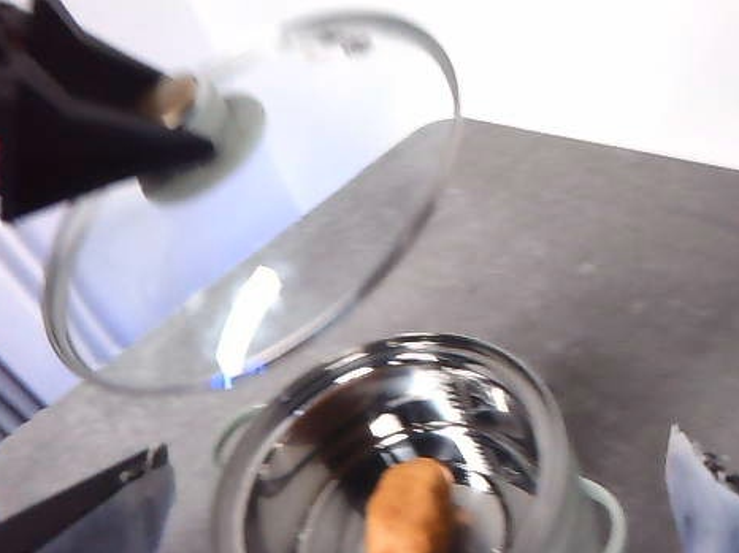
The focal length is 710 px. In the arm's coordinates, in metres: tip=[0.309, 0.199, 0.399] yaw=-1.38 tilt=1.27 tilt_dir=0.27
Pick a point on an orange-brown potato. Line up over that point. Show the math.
Orange-brown potato: pixel (409, 523)
Spot straight below the gripper: below the picture
Offset right in the picture ≈ -0.075 m
Offset up in the picture ≈ 0.187 m
Picture right, in the arm's axes = (cos(yaw), sin(yaw)) = (cos(-1.38), sin(-1.38)) = (0.190, -0.982)
Picture up, in the arm's axes = (-sin(yaw), cos(yaw)) = (0.982, 0.190)
Move = offset right * picture right + offset up * picture up = -0.075 * (0.190, -0.982) + 0.187 * (0.982, 0.190) = (0.169, 0.109) m
Target = tip + move = (0.309, 0.199) + (0.169, 0.109) = (0.478, 0.308) m
Distance to move = sqrt(0.169^2 + 0.109^2) = 0.201 m
Lined up before moving (within 0.02 m)? 0.201 >= 0.02, so no
